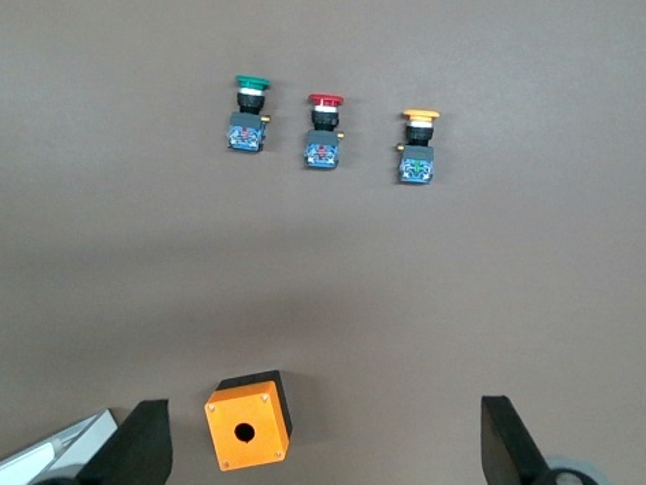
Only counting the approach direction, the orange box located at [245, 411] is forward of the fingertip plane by 37.4 centimeters.
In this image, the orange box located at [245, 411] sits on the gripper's left.
